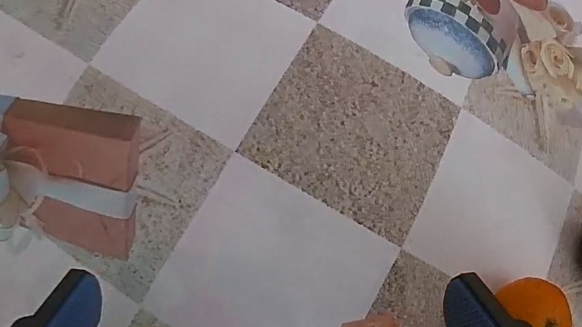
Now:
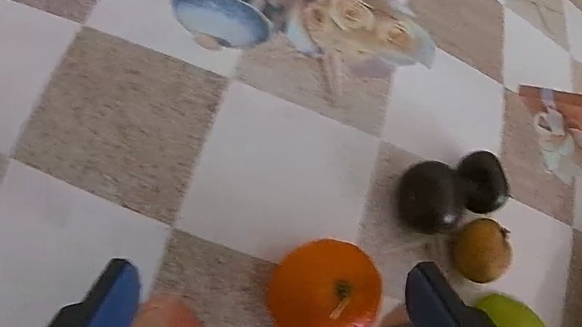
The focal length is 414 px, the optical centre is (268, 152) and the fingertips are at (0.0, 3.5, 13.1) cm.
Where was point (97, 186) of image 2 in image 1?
[331, 197]
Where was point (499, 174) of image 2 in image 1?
out of view
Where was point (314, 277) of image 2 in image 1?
[533, 313]
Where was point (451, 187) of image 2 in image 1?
out of view
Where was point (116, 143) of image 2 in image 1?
[353, 155]
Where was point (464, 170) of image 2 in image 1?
out of view
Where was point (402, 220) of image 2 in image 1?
[578, 265]
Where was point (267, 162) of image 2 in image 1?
[487, 195]
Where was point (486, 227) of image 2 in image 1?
out of view
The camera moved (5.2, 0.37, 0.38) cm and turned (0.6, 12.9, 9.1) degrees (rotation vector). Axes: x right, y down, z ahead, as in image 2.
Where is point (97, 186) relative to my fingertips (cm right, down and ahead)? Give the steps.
Match in image 1: (331, 197)
Lens distortion: too large to triangulate
Depth by eye ≈ 13.6 cm
Right of the camera ≈ -6.0 cm
Down from the camera ≈ 1.2 cm
Offset = (right, down, depth) - fingertips = (-6.0, 1.2, 13.6) - (0.0, 3.5, 13.1) = (-6.0, -2.3, 0.5) cm
Would the fingertips close on that exact spot? no
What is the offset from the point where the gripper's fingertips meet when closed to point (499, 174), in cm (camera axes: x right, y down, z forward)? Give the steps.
Match in image 1: out of view, so can't triangulate
Depth by eye ≈ 15.3 cm
Right of the camera ≈ 9.6 cm
Down from the camera ≈ 0.9 cm
Offset = (right, down, depth) - fingertips = (9.6, 0.9, 15.3) - (0.0, 3.5, 13.1) = (9.6, -2.6, 2.2) cm
Would the fingertips close on that exact spot? no
